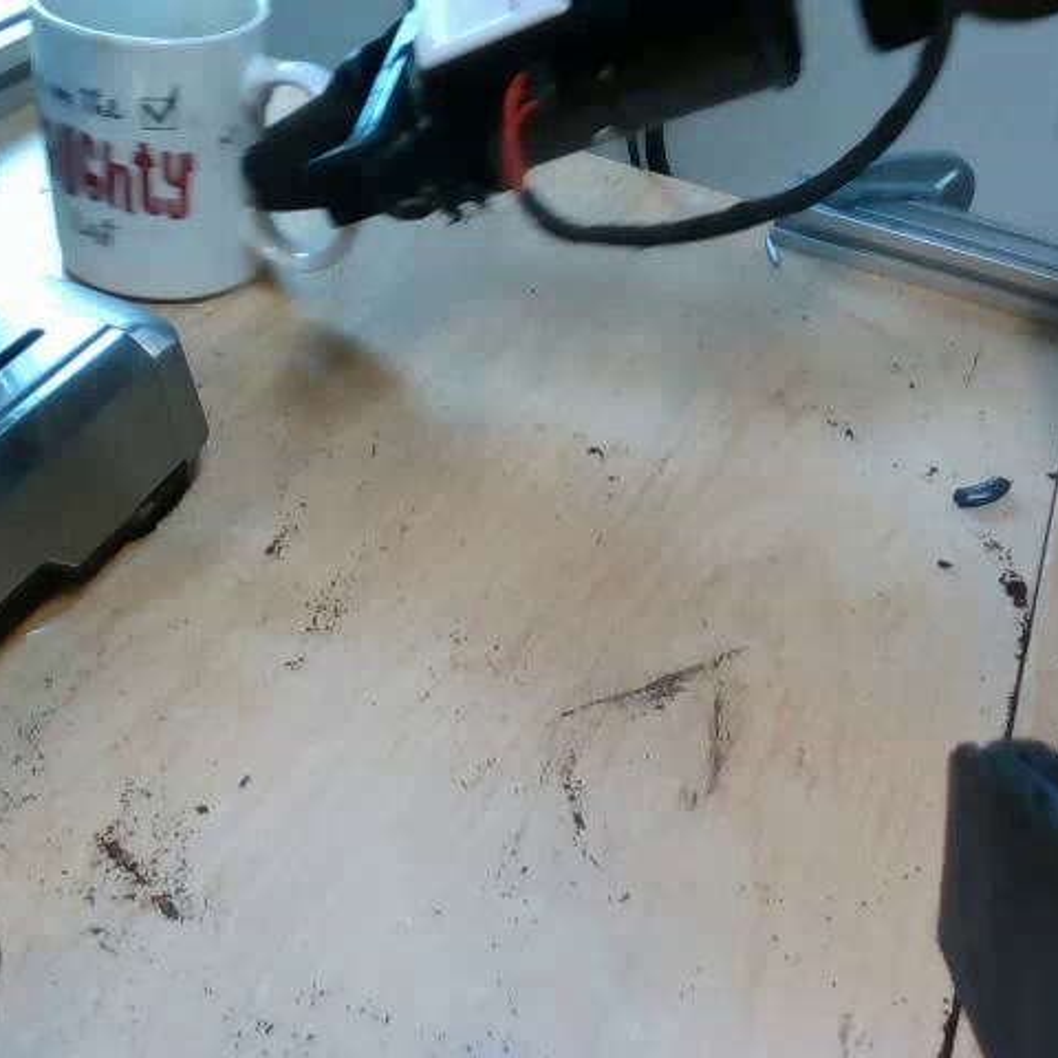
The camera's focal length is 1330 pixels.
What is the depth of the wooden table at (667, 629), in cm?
39.2
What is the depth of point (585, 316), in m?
0.522
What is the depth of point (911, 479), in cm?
46.5
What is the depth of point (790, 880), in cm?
33.0
